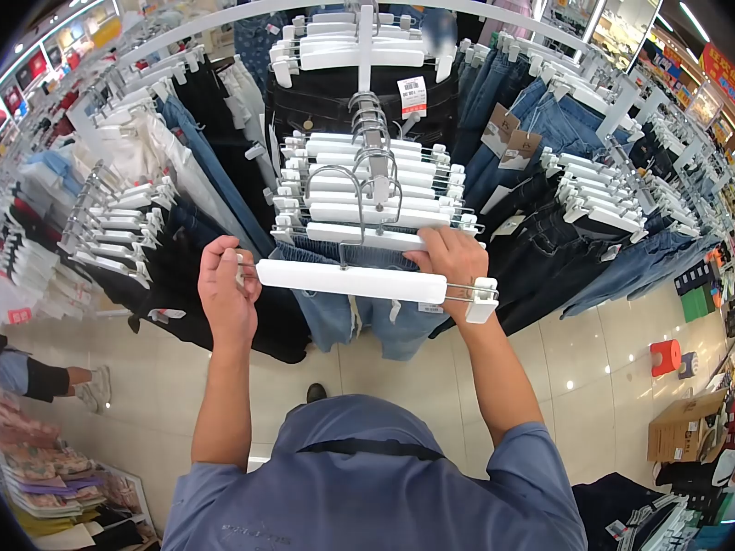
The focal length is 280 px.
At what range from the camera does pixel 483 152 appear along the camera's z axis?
0.659 meters

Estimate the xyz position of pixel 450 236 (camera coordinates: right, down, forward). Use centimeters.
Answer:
(10.3, -4.8, 33.9)

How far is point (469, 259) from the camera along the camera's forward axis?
12.71 inches

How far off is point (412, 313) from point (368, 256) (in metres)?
0.196

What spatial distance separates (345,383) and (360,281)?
1.230 meters

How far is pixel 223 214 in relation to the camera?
0.631m

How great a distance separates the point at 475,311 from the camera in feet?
0.882

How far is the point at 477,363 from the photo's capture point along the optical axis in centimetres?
34.6

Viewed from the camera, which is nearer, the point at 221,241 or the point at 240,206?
the point at 221,241

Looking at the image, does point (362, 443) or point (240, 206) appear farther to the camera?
point (240, 206)

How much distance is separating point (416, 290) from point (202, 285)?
0.240 metres

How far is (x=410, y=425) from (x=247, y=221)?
0.675m

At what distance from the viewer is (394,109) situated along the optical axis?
43.8 cm

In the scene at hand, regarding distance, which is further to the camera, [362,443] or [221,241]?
[362,443]

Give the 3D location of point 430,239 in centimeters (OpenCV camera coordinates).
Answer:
(7.7, -4.4, 34.0)

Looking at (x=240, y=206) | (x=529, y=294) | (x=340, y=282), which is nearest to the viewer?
(x=340, y=282)

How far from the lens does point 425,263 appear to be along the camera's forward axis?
364 millimetres

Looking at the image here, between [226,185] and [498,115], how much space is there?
69.2 cm

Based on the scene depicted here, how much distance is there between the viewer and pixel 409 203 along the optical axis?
1.303ft

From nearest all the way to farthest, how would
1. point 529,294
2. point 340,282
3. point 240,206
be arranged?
point 340,282 → point 240,206 → point 529,294

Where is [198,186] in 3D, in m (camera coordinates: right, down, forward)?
(-0.366, -0.195, 0.508)

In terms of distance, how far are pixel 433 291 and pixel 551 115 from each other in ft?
1.731

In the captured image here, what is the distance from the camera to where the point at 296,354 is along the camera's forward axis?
1291 millimetres
